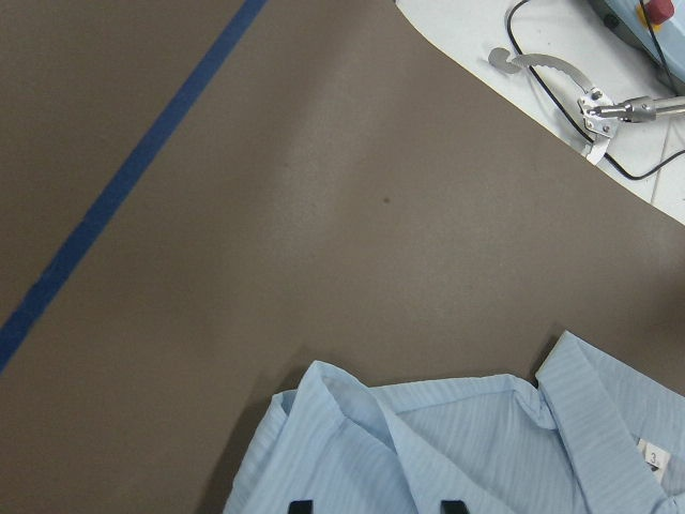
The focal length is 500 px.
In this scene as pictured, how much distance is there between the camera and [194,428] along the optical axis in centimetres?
22.3

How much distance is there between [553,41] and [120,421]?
21.18 inches

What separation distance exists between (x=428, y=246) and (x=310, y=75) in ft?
0.395

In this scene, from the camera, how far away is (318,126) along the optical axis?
28.2 cm

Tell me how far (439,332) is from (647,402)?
157 mm

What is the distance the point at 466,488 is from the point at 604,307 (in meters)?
0.154

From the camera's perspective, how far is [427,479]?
0.837 feet

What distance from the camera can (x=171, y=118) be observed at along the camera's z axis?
252 mm

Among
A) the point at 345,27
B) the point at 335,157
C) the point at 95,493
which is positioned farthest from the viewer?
the point at 345,27

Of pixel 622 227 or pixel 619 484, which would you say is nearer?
pixel 619 484

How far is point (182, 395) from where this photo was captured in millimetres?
224

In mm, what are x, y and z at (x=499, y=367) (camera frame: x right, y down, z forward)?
(91, 63, 289)

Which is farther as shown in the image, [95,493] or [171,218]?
[171,218]

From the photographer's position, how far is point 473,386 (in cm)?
28.0

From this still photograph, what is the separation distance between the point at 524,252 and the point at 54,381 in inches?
10.44

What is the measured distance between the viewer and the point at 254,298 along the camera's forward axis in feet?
0.807

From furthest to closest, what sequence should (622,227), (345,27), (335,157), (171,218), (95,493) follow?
(622,227) > (345,27) > (335,157) > (171,218) > (95,493)

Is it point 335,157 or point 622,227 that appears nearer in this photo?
point 335,157

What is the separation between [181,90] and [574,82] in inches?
16.63

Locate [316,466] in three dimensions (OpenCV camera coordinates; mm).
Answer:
(-13, 99, 238)

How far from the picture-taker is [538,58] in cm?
48.5

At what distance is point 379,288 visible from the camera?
272 millimetres

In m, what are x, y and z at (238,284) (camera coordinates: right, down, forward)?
(-0.052, 0.012, 0.245)
